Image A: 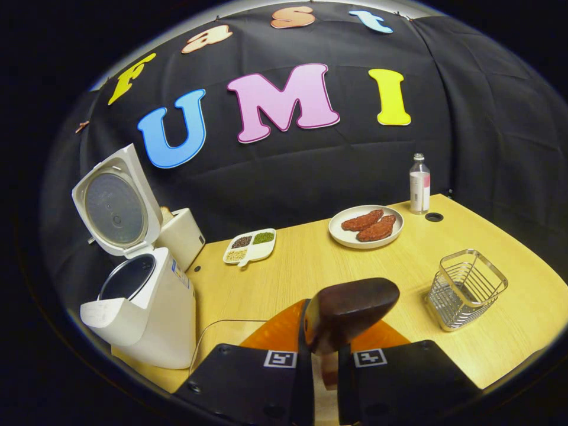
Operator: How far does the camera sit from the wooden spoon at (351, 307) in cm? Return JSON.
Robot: {"result_cm": 5.8}
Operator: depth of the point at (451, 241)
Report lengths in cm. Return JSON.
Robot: {"result_cm": 31.1}
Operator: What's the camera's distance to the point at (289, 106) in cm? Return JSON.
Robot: {"result_cm": 56.7}
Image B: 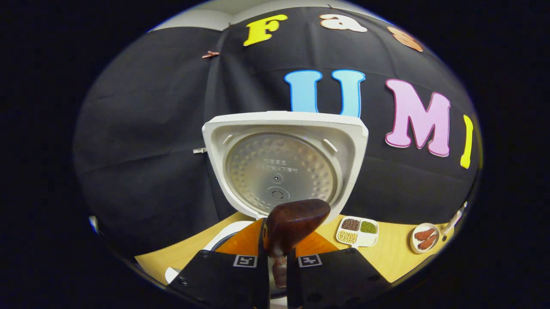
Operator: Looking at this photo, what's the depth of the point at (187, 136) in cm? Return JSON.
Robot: {"result_cm": 64.3}
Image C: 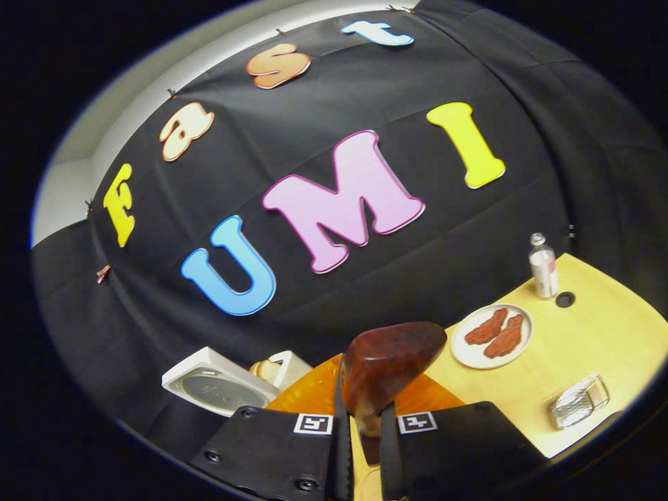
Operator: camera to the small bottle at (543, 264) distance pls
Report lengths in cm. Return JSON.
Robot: {"result_cm": 33.1}
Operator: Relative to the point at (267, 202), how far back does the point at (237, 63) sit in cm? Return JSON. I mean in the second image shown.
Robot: {"result_cm": 30.4}
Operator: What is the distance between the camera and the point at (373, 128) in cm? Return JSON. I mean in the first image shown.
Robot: {"result_cm": 59.5}
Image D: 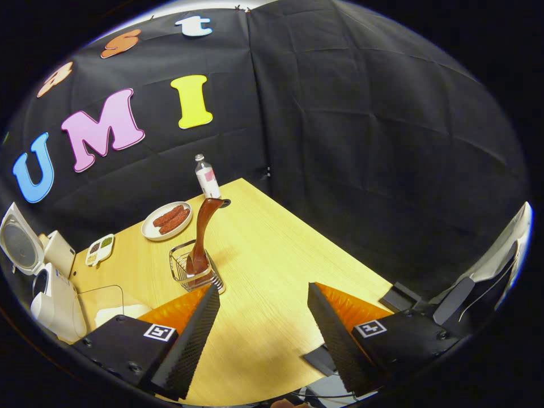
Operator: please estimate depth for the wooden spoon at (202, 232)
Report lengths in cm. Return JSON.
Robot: {"result_cm": 29.7}
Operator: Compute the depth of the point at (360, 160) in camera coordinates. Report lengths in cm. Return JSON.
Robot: {"result_cm": 64.0}
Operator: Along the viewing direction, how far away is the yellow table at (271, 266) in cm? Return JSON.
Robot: {"result_cm": 37.1}
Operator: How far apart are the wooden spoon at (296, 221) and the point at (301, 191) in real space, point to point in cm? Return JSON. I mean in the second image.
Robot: {"result_cm": 15.1}
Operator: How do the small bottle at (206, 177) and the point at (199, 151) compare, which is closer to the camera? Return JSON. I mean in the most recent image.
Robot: {"result": "small bottle at (206, 177)"}
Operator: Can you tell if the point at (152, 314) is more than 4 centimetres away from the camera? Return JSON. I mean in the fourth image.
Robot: {"result": true}
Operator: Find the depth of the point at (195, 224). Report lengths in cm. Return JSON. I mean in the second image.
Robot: {"result_cm": 70.0}
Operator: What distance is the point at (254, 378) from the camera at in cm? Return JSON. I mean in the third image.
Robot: {"result_cm": 36.3}
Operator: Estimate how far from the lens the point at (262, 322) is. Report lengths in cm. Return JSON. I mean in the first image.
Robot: {"result_cm": 29.9}
